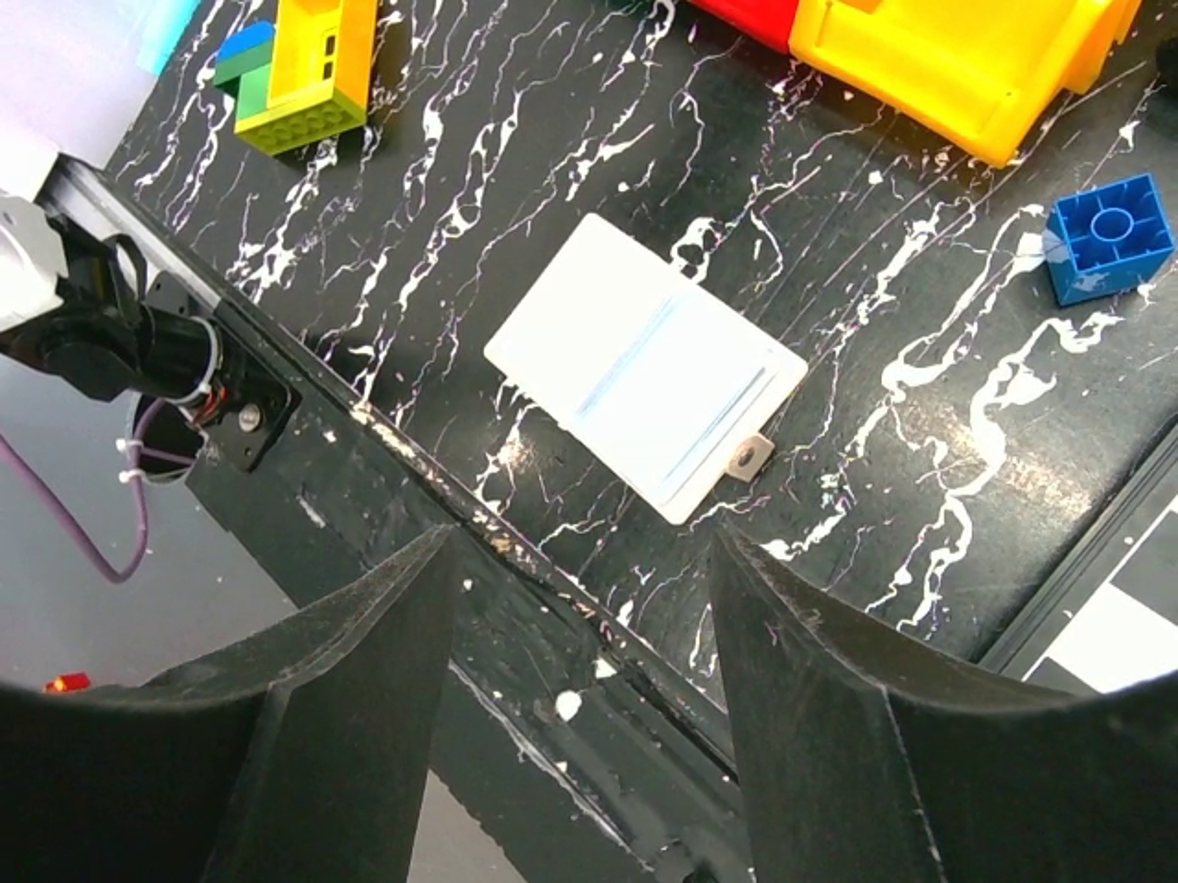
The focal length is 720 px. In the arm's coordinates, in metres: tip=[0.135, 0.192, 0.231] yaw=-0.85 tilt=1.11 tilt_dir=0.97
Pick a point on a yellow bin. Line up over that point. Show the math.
Yellow bin: pixel (963, 68)
Where the gripper would land: (785, 567)
Gap right in the image ≈ 0.092 m
Gap up in the image ≈ 0.204 m
Image right, in the arm's axes = (cos(yaw), sin(yaw)) = (cos(-0.85), sin(-0.85)) = (0.660, -0.751)
Image up, in the arm's axes = (-sin(yaw), cos(yaw)) = (0.751, 0.660)
Move = gap right × image right + gap up × image up = 0.092 × (0.660, -0.751) + 0.204 × (0.751, 0.660) = (0.214, 0.066) m
Goal = tip + move = (0.135, 0.192) + (0.214, 0.066) = (0.349, 0.258) m
Distance to move = √(0.214² + 0.066²) = 0.224 m
Lined up already (within 0.02 m)? 0.224 ≥ 0.02, so no
